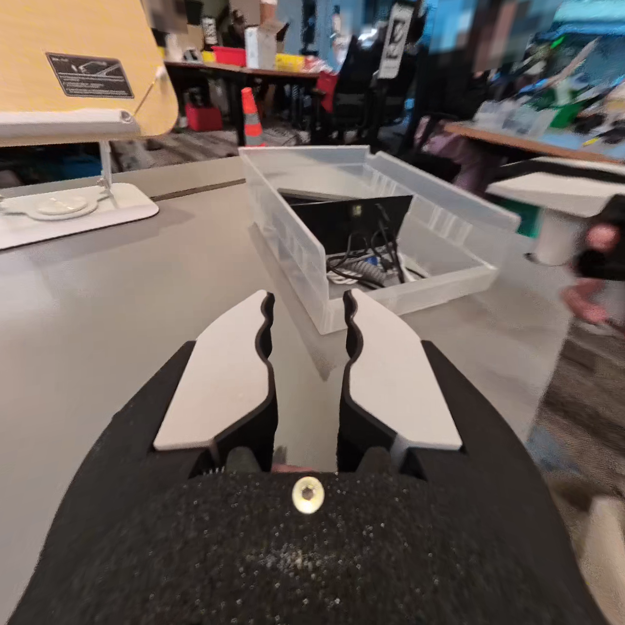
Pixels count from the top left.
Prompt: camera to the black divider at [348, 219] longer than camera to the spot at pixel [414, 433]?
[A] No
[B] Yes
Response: [B] Yes

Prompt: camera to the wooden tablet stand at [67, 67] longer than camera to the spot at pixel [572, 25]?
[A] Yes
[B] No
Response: [B] No

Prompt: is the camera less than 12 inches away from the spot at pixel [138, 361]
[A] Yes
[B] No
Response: [A] Yes

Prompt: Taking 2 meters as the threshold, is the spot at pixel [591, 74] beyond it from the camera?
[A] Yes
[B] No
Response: [A] Yes

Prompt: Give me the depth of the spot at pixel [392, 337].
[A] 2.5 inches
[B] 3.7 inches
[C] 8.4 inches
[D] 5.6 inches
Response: [B] 3.7 inches

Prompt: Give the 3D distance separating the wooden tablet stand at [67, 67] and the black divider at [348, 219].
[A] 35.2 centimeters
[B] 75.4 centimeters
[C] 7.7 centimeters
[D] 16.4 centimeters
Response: [A] 35.2 centimeters

